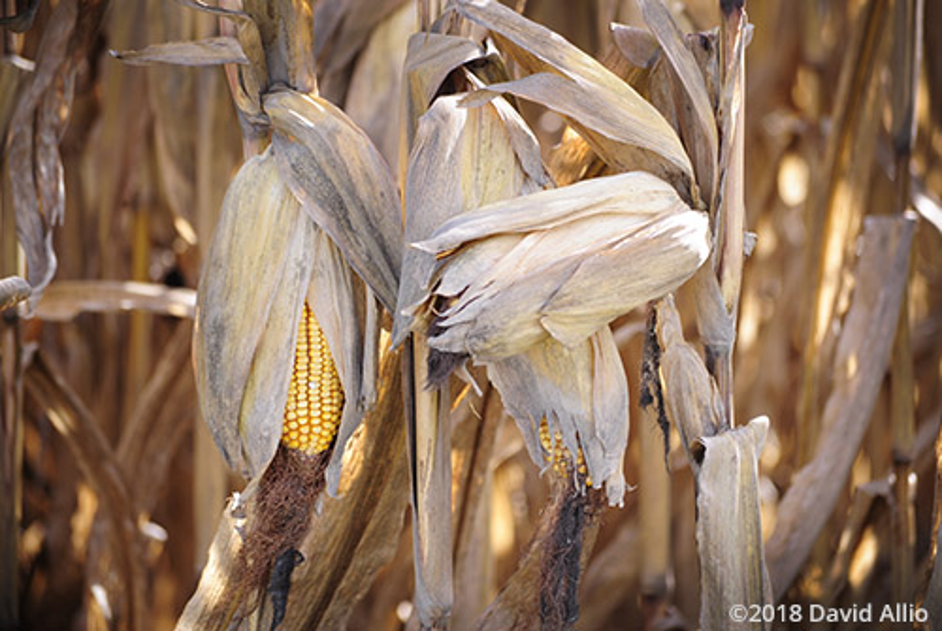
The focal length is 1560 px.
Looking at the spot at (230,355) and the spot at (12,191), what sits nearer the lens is the spot at (230,355).
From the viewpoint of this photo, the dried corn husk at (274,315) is 1.012 m away.
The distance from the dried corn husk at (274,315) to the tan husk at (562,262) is 0.195 m.
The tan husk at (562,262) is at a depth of 0.957 m.
